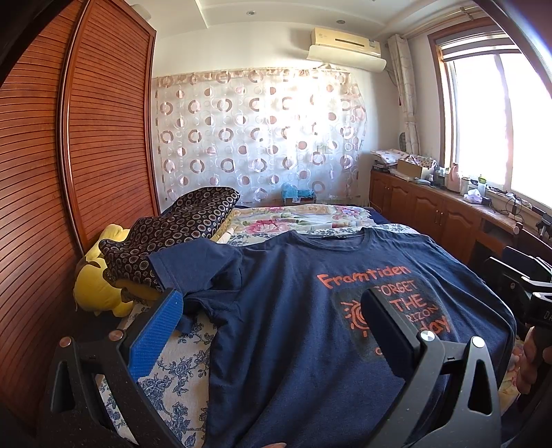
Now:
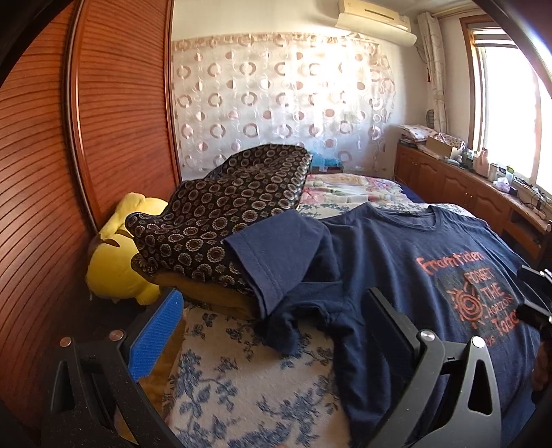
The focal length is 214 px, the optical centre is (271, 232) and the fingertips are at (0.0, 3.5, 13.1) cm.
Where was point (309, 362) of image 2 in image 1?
[197, 341]
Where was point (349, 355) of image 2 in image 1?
[219, 338]
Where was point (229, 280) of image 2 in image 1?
[149, 281]
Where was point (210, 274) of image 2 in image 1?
[140, 277]
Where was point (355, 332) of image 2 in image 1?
[229, 324]
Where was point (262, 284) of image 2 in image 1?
[166, 284]
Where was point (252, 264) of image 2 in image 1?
[162, 272]
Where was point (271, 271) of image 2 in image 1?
[175, 277]
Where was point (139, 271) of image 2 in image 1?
[107, 280]
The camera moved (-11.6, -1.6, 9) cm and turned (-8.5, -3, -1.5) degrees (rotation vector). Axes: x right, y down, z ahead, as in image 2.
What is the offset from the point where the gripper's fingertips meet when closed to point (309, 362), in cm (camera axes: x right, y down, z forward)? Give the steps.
Same point in image 1: (197, 341)
Lens distortion: too large to triangulate
Depth: about 15.9 cm
Right of the camera: about 3.3 cm
Down from the camera: about 11.4 cm
Offset = (right, down, depth) - fingertips = (3.3, 11.4, 15.9) - (0.0, 3.5, 13.1) = (3.3, 7.9, 2.8) cm
Between the fingers? no
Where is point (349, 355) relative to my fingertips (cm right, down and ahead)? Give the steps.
Same point in image 1: (219, 338)
Lens distortion: too large to triangulate
Depth: about 15.0 cm
Right of the camera: about 6.6 cm
Down from the camera: about 10.4 cm
Offset = (right, down, depth) - fingertips = (6.6, 10.4, 15.0) - (0.0, 3.5, 13.1) = (6.6, 6.9, 1.9) cm
Between the fingers? no
